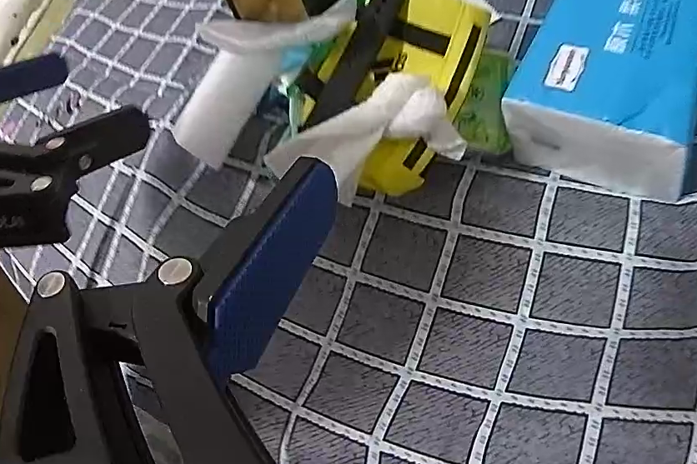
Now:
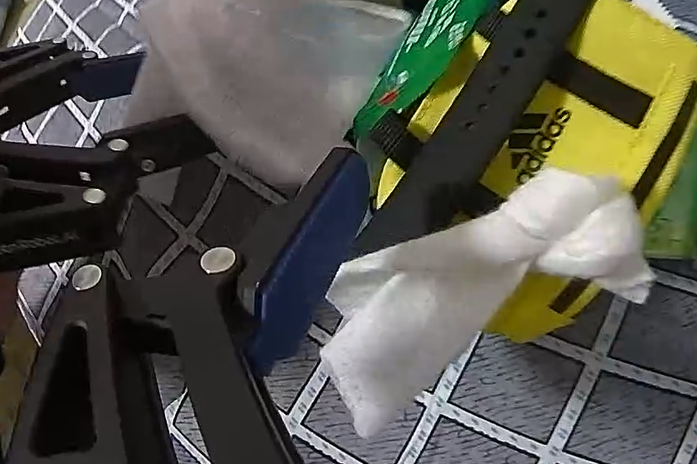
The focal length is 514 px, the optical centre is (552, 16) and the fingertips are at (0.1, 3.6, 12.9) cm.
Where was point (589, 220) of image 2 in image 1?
[413, 97]
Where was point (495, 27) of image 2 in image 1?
[361, 13]
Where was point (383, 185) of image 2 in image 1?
[305, 112]
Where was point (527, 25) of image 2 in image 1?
[376, 7]
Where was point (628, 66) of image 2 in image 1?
[434, 21]
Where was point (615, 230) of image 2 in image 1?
[428, 100]
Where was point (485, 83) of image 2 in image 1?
[356, 44]
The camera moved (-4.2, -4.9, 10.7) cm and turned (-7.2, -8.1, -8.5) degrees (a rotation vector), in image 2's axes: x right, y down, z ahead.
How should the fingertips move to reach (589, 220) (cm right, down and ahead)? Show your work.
Match in image 1: (413, 97)
Lens distortion: small
Without the rotation = (413, 97) rotated by (7.2, 8.1, 8.5) degrees = (484, 15)
Disparity in y = 15 - 220 = -205 px
Pixels from centre = 15 - 16 = -1 px
Depth = (focal length × move down - pixels from centre × move ahead) / disparity = (514 × (-4.9) - (-1) × 10.7) / (-205) = (-2518.6 - (-10.7)) / (-205) = -2507.9 / (-205) = 12.2 cm
Right of the camera ≈ 0.9 cm
Down from the camera ≈ 5.1 cm
Offset = (right, down, depth) - fingertips = (0.9, 5.1, 12.2) - (0.1, 3.6, 12.9) = (0.8, 1.5, -0.7) cm
Between the fingers? maybe
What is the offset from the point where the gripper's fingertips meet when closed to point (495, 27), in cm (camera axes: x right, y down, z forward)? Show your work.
Match in image 1: (361, 13)
Lens distortion: small
Without the rotation = (361, 13) rotated by (7.2, 8.1, 8.5) degrees = (445, -73)
Disparity in y = -73 - 27 = -100 px
Pixels from centre = -73 - 16 = -89 px
Depth = (focal length × move down - pixels from centre × move ahead) / disparity = (514 × (-4.9) - (-89) × 10.7) / (-100) = (-2518.6 - (-952.3)) / (-100) = -1566.3 / (-100) = 15.7 cm
Right of the camera = (x - centre x) × depth / focal length = (495 - 552) × 15.7 / 514 = -1.7 cm
Down from the camera = (y - centre y) × depth / focal length = (27 - 16) × 15.7 / 514 = 0.3 cm
Offset = (right, down, depth) - fingertips = (-1.7, 0.3, 15.7) - (0.1, 3.6, 12.9) = (-1.8, -3.3, 2.8) cm
Between the fingers? no
